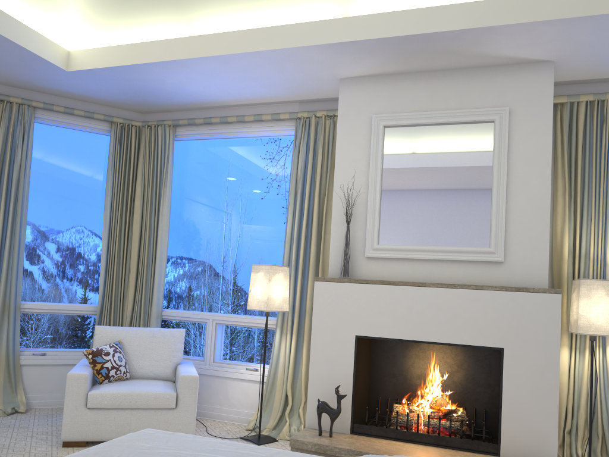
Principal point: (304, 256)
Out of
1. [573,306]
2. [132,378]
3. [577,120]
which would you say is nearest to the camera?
[573,306]

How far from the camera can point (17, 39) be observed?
3.37 m

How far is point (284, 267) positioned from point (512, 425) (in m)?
1.73

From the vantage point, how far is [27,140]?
412 centimetres

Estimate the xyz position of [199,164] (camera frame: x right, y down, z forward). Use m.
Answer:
(-0.89, -0.78, 4.45)

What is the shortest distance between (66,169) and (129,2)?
5.06ft

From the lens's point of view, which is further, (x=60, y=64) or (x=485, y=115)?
(x=60, y=64)

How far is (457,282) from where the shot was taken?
3.23 m

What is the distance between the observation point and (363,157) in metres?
3.50

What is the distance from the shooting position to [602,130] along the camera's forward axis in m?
3.34

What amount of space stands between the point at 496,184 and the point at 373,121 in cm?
89

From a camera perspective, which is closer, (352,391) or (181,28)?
(352,391)

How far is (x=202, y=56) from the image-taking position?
11.1 ft

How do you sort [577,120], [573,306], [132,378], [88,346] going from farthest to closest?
[88,346] → [132,378] → [577,120] → [573,306]

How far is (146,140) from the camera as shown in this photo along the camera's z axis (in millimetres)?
4472

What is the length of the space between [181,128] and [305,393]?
241 cm

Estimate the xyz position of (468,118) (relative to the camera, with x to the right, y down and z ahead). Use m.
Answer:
(1.01, -0.85, 3.25)

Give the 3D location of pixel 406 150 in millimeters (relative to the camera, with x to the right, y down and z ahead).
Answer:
(657, -682, 3393)

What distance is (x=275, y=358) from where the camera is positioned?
3.90m

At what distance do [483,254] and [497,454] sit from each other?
1.15m

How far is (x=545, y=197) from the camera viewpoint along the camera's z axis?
10.2 ft

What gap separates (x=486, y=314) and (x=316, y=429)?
127 cm

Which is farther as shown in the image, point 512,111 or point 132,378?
point 132,378
